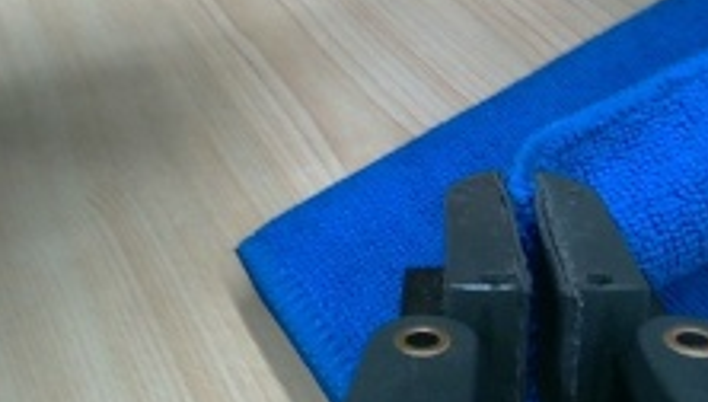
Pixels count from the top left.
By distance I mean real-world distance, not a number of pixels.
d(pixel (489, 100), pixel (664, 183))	0.097 metres
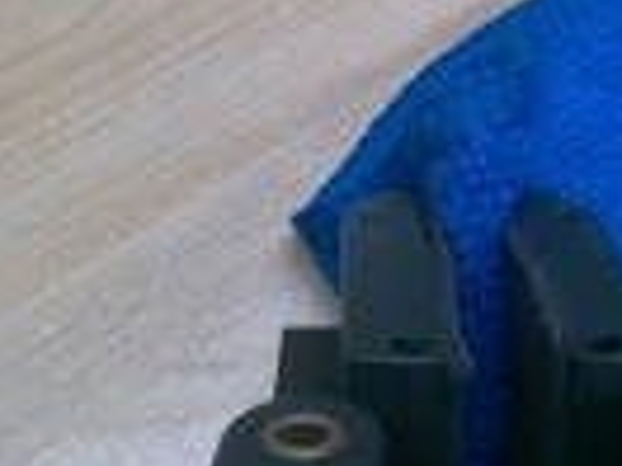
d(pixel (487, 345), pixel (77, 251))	0.051 metres
